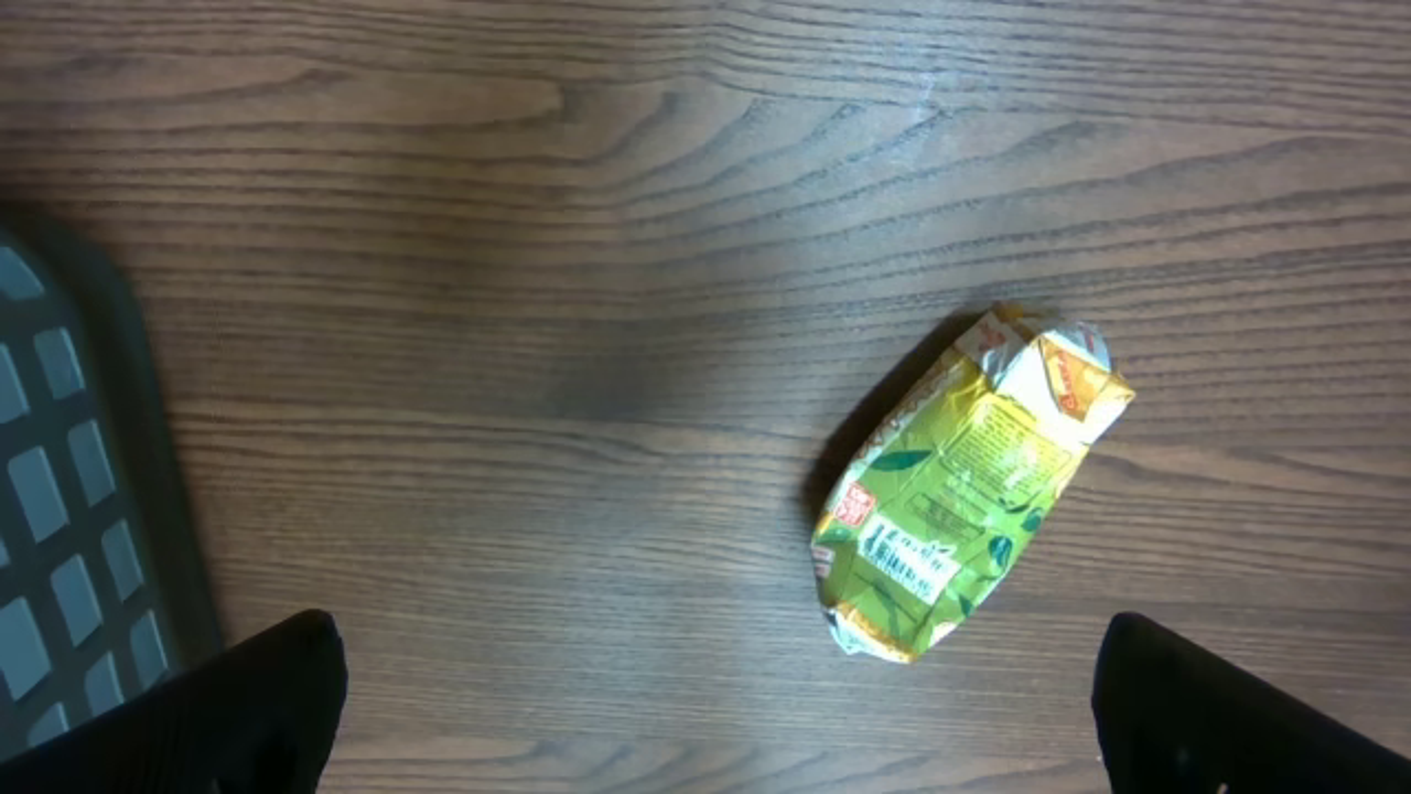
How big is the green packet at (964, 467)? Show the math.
True size ≈ 14.1 cm
Edge pixels: (836, 640), (1074, 322)
Apparent size = √((1074 - 836)² + (640 - 322)²) = 397 px
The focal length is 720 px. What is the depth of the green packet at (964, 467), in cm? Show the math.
Distance from the camera = focal length × true size / apparent size = 720 × 14.1 / 397 = 25.6 cm
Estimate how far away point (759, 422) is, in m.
0.286
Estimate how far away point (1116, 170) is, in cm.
25.4
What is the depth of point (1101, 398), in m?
0.233
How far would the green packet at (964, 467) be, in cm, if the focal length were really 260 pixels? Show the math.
Distance from the camera = focal length × true size / apparent size = 260 × 14.1 / 397 = 9.2 cm
